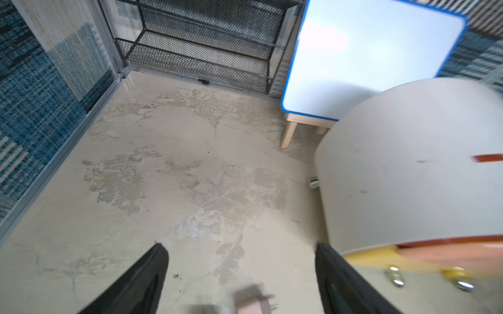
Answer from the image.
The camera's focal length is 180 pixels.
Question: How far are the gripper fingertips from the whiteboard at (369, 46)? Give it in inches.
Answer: 15.6 inches

